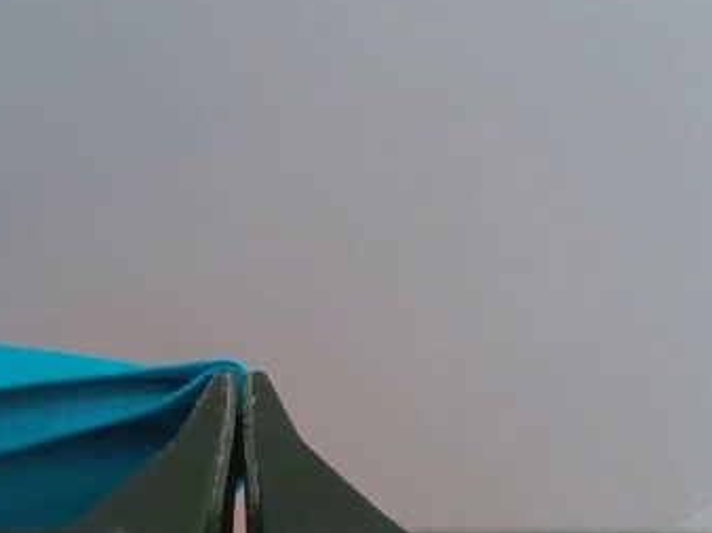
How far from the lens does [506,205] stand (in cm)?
46.6

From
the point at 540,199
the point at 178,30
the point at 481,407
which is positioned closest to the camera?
the point at 178,30

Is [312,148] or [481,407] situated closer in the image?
[312,148]

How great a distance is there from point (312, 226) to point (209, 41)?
0.116 metres

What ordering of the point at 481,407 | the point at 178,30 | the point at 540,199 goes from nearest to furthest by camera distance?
the point at 178,30 → the point at 540,199 → the point at 481,407

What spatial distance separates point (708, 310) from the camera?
1.617ft

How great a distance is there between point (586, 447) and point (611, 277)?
117 mm

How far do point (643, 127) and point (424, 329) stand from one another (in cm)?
16.0

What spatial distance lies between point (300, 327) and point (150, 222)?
109mm

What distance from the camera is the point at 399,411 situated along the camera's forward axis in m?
0.521

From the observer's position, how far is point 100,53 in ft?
1.407

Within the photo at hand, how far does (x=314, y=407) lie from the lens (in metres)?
0.520

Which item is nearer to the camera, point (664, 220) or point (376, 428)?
point (664, 220)

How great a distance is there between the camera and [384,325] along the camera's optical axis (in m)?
0.495

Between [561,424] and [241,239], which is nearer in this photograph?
[241,239]

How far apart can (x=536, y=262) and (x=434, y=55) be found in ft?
0.424

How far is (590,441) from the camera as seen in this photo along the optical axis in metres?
0.530

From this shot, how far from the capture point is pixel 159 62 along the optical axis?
1.414 feet

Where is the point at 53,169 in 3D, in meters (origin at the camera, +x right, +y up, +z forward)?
(-0.172, 0.055, 0.455)

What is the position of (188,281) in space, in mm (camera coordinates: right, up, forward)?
(-100, -9, 485)

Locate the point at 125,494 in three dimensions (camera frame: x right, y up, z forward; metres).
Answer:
(-0.025, -0.025, 0.088)

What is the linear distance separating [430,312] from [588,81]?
151mm

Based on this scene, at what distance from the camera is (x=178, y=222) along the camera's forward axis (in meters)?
0.469
